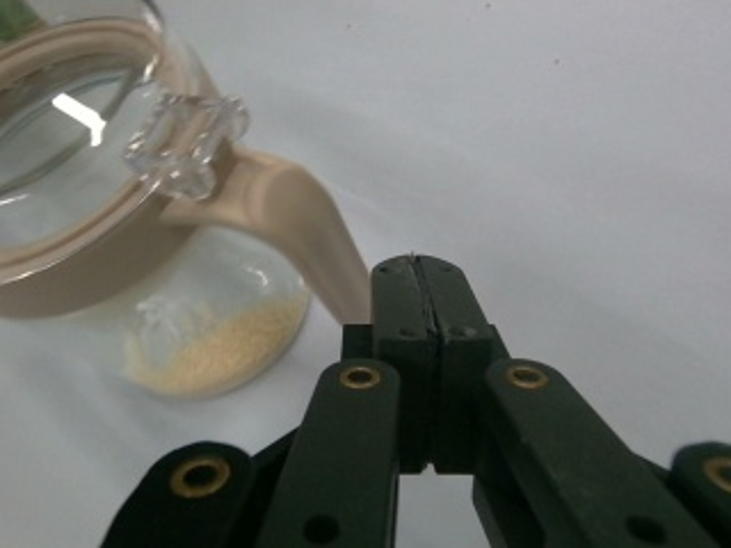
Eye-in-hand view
What's the depth of pixel (389, 165) in this frame? -> 208 millimetres.
For this image, determine the depth of pixel (446, 58). -> 232 millimetres.
If you measured straight from pixel (608, 115) to pixel (222, 350) with a ruler, what would you get? -> 176 millimetres.
What depth does the camera see pixel (222, 350) at? -> 174 millimetres.
